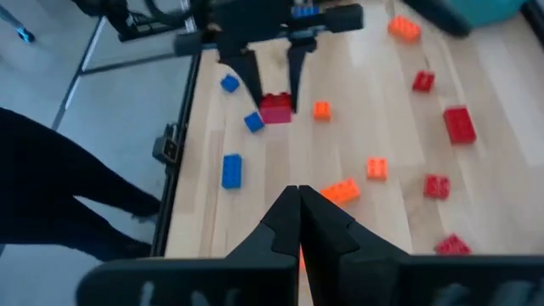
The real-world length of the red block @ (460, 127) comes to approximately 6.6 centimeters.
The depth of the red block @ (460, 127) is 45.8 centimeters.
